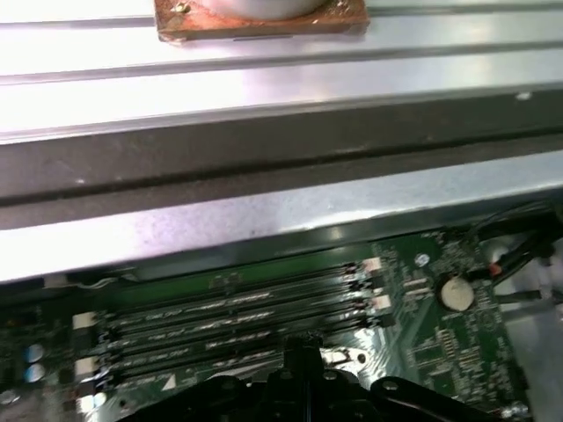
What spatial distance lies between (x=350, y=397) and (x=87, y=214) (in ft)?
0.266

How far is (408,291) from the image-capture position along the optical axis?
8.27 inches

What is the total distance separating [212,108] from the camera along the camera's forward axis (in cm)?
23.2

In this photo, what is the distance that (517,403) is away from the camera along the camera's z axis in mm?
203

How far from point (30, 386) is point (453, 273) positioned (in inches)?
9.31

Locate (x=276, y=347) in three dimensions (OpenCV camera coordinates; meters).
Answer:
(-0.002, 0.072, 0.189)

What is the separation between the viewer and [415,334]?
205 mm

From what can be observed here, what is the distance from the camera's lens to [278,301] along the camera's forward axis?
0.195 meters

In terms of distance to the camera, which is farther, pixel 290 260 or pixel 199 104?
pixel 199 104

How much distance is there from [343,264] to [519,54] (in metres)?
0.228

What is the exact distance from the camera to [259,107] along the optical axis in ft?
0.776

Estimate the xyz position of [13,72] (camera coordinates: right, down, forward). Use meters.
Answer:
(-0.167, -0.090, 0.216)

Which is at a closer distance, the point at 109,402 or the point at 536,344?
the point at 109,402

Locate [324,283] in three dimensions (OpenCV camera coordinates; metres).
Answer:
(0.025, 0.039, 0.201)

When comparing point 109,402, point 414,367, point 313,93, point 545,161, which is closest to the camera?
point 545,161

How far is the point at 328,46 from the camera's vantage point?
25.6 cm

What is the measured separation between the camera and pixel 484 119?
0.060m

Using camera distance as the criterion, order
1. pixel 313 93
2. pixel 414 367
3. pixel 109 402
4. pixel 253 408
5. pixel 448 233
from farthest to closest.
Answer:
pixel 313 93 → pixel 448 233 → pixel 414 367 → pixel 109 402 → pixel 253 408

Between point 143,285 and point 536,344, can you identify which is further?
point 536,344

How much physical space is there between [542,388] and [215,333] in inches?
8.41

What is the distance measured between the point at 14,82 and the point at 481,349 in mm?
332

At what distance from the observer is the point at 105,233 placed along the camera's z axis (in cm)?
4.7

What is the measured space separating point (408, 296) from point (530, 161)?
0.163 m
